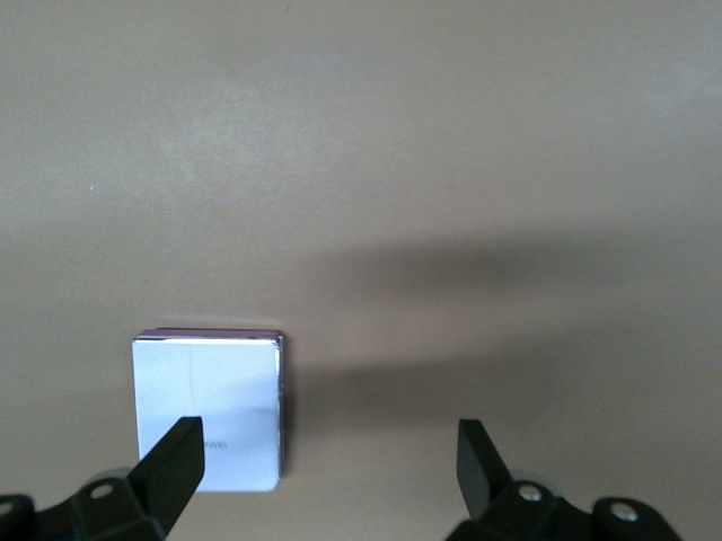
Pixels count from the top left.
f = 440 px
Operator: Need depth of the phone @ (209, 406) from the camera. (in cm)
Robot: 22.6cm
Operator: dist the phone @ (209, 406) to the point at (42, 159)? (in cm)
Robot: 15.5cm
Operator: I want to know how far the point at (379, 170) is from the point at (40, 183). (in cm)
Robot: 17.7cm
Operator: Estimate the true distance between the point at (602, 186) and the point at (183, 451). (in cm)
Robot: 22.0cm
Operator: How far off is the point at (602, 186) from whoever took this picture? (in cm)
Robot: 22.0cm
